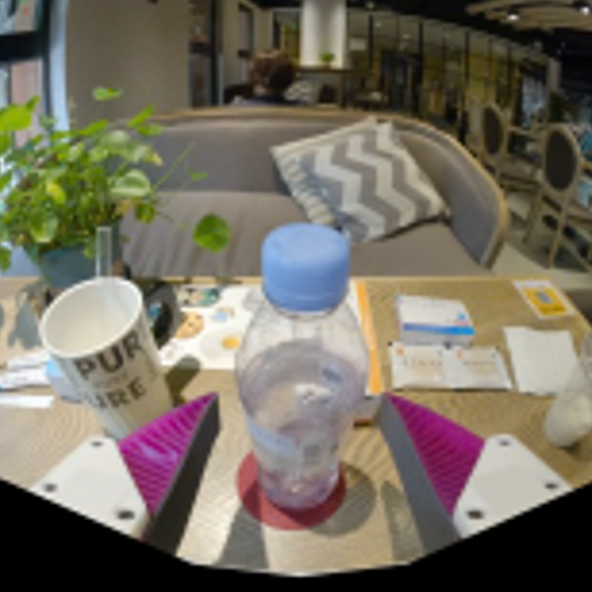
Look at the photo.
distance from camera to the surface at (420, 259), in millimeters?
949

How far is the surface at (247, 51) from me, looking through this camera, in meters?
4.410

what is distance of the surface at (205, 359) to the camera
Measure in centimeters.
35.6

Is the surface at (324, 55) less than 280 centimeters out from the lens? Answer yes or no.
no

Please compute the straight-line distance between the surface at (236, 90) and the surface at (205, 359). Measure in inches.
154.7

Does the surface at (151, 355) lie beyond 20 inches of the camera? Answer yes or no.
no

